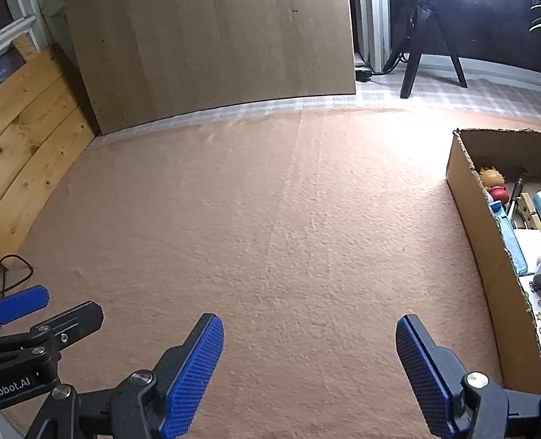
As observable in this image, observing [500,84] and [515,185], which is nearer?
[515,185]

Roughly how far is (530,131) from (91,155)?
0.740 meters

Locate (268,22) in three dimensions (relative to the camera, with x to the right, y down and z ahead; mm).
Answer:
(-13, -315, 407)

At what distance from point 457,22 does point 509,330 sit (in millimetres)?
584

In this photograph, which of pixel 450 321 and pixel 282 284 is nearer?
pixel 450 321

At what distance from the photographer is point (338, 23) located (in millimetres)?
386

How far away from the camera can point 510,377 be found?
0.469 ft

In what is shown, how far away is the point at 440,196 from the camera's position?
0.280 m

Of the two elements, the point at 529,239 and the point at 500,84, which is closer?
the point at 529,239

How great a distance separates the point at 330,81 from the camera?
0.451m

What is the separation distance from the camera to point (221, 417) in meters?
0.195

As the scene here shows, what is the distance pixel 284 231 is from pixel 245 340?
4.47 inches

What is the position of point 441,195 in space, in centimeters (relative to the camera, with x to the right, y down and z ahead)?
(17.9, -2.8, 28.1)

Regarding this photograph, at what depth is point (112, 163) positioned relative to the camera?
0.496 metres

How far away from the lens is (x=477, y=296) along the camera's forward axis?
204 mm

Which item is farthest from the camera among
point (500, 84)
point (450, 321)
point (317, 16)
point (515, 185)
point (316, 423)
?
point (500, 84)

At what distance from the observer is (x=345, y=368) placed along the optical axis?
0.655 ft

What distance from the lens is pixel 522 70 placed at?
16.48 inches

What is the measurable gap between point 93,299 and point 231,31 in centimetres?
44.2

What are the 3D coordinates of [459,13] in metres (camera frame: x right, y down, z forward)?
(0.353, -0.423, 0.403)

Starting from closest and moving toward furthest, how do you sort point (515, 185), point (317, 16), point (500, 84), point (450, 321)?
point (450, 321) < point (515, 185) < point (317, 16) < point (500, 84)

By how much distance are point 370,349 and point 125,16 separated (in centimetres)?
64.0

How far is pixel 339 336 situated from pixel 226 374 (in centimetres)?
9.7
